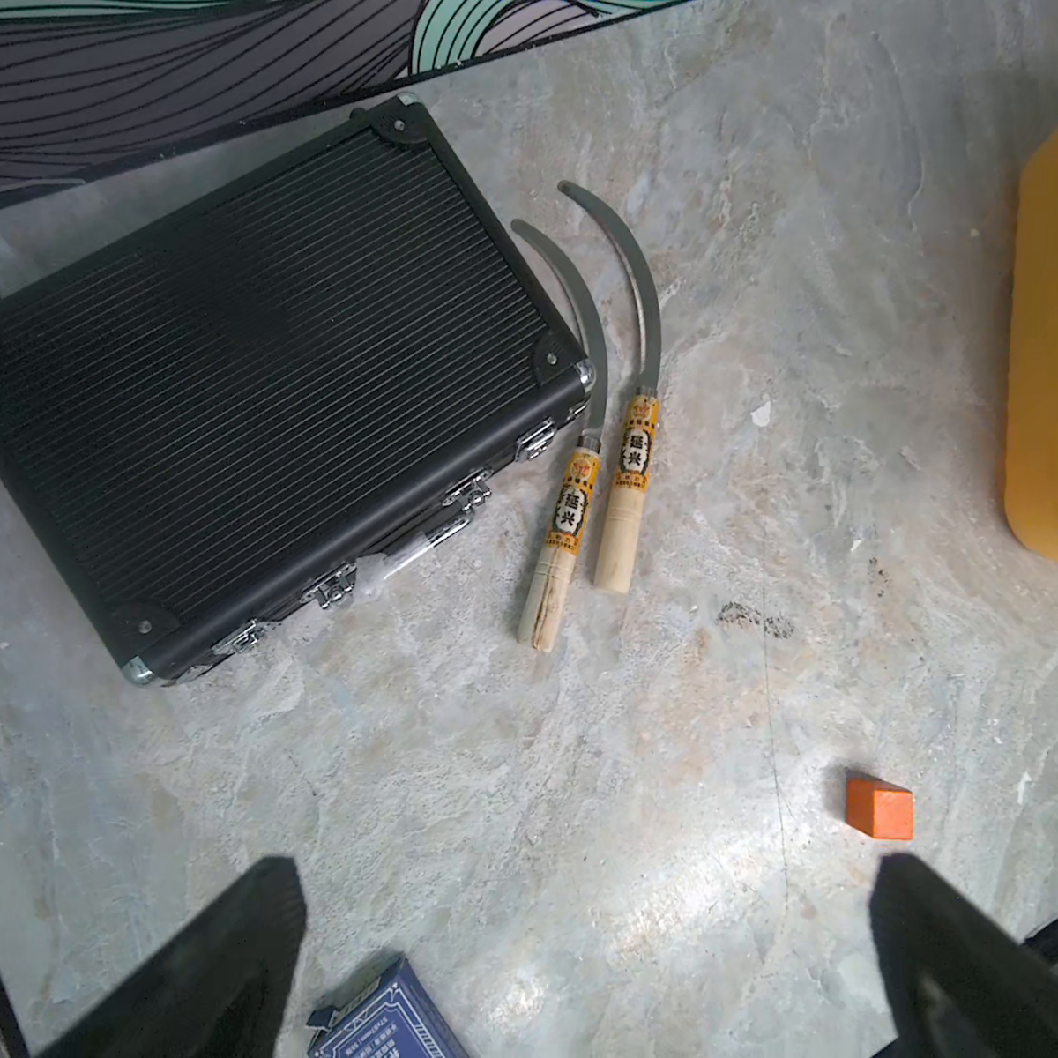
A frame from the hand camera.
> Sweeping sideways from the photo's centre, which direction gets you to the edge without ever passing the small orange cube at (881, 806), left or right?
Left.
> Sorting detections by x descending, would the black ribbed latched case at (246, 398) come before or after an object sitting exactly at the image centre?
After.
